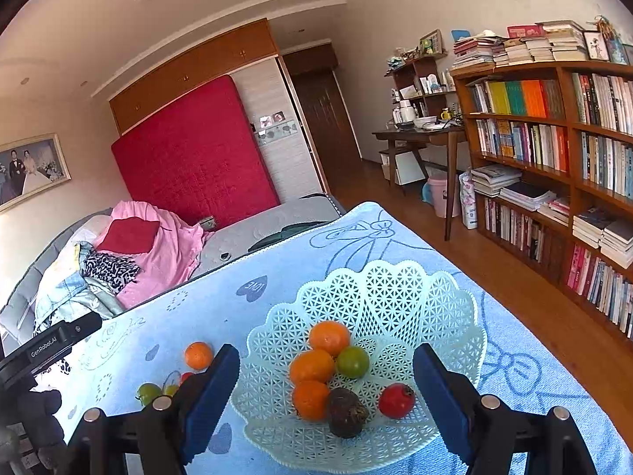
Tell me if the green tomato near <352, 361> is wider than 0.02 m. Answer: yes
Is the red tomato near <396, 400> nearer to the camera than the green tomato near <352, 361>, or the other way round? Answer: the red tomato
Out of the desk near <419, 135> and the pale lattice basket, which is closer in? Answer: the pale lattice basket
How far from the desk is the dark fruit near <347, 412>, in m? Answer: approx. 1.845 m
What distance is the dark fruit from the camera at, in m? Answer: approx. 0.177 m
